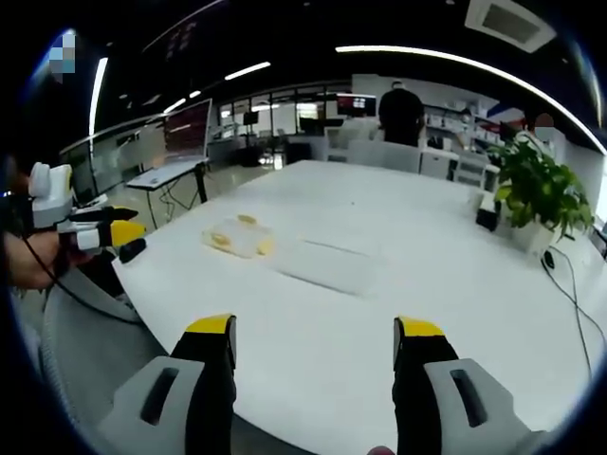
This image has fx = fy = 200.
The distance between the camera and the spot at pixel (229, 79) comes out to 4.18m.
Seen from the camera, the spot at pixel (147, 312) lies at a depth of 0.24m.
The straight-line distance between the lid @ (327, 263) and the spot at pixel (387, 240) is 0.16m.
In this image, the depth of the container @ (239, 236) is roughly 0.46m.
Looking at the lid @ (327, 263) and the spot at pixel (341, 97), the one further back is the spot at pixel (341, 97).
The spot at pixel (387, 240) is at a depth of 0.43m.
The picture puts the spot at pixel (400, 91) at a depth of 1.85m.
